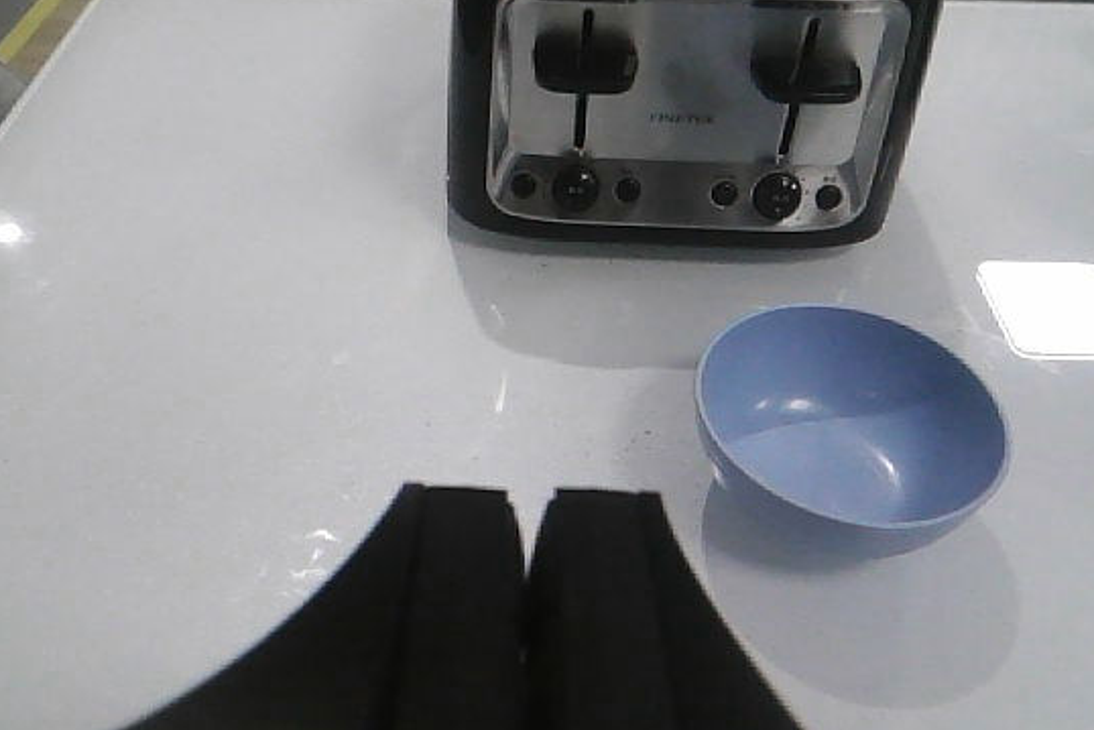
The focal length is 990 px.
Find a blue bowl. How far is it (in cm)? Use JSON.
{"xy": [848, 430], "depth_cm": 49.7}
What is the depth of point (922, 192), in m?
0.671
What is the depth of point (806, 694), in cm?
40.1
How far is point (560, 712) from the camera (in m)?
0.076
